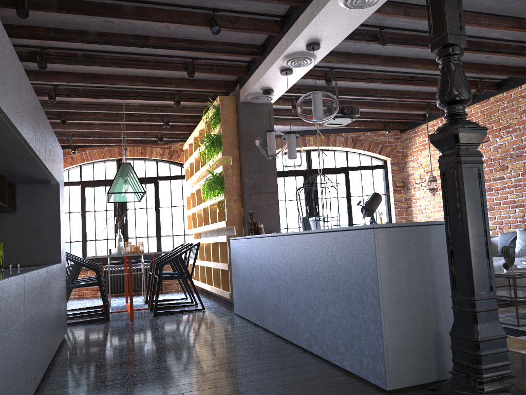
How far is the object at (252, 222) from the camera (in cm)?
506.7
